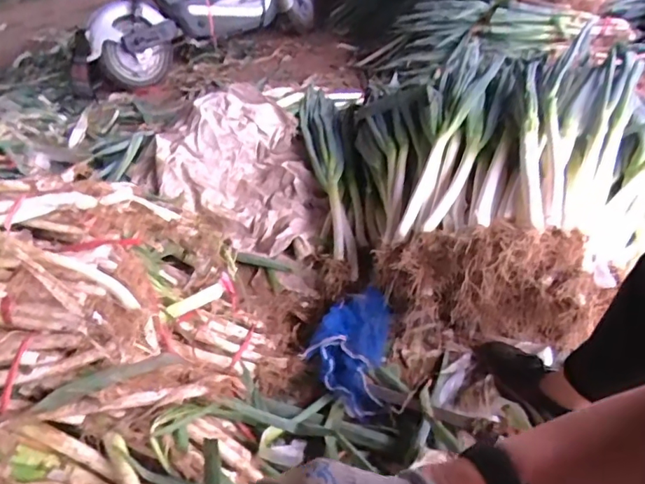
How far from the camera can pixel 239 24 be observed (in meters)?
2.406

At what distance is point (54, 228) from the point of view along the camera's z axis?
2.930ft

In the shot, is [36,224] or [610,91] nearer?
[36,224]

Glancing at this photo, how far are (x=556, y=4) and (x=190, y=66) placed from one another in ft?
5.523

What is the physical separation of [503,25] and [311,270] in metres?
1.347

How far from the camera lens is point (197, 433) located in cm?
77.8

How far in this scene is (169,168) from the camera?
4.667 ft

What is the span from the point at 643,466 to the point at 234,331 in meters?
0.776

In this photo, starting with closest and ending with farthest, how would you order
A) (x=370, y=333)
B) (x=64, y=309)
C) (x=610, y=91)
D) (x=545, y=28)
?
(x=64, y=309) → (x=370, y=333) → (x=610, y=91) → (x=545, y=28)

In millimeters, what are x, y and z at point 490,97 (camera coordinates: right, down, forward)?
(430, -369, 1265)

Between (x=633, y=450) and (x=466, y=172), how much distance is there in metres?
0.939

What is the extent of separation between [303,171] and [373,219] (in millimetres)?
272

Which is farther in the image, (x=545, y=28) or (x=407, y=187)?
(x=545, y=28)

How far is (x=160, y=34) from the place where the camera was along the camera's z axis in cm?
220.0

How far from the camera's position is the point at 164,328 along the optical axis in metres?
0.897

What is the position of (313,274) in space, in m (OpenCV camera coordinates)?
(-0.022, 0.079, 1.182)

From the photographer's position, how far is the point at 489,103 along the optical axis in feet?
4.087

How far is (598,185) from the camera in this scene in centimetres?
104.5

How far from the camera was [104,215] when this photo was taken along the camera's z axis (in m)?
0.938

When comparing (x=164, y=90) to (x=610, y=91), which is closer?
(x=610, y=91)

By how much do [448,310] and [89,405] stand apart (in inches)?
25.76

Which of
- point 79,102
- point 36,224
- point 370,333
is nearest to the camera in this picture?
point 36,224

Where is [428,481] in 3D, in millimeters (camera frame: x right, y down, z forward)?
(70, 158, 326)
